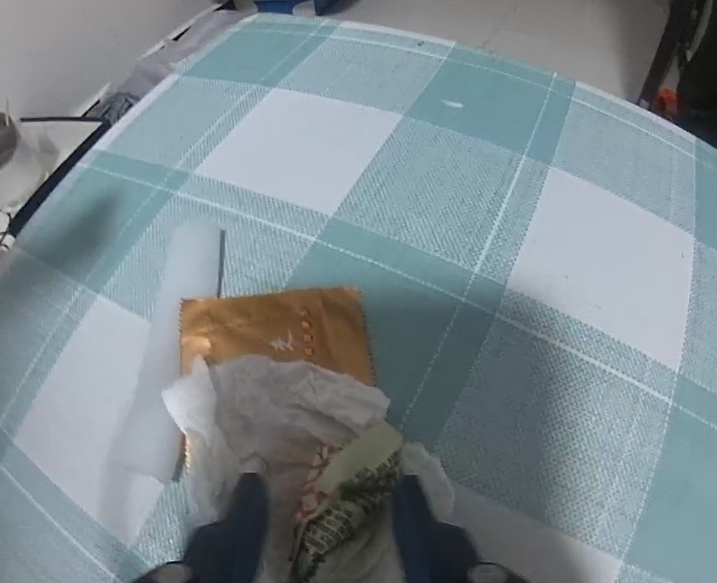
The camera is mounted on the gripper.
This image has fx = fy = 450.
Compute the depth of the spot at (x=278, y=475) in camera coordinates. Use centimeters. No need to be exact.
12 centimeters
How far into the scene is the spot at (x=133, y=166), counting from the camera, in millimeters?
204 millimeters
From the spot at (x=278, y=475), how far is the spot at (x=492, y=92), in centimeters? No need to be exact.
20 centimeters
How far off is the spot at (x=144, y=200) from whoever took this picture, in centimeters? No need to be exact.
19 centimeters
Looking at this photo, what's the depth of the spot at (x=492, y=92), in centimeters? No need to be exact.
21 centimeters
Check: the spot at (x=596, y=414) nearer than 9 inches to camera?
Yep
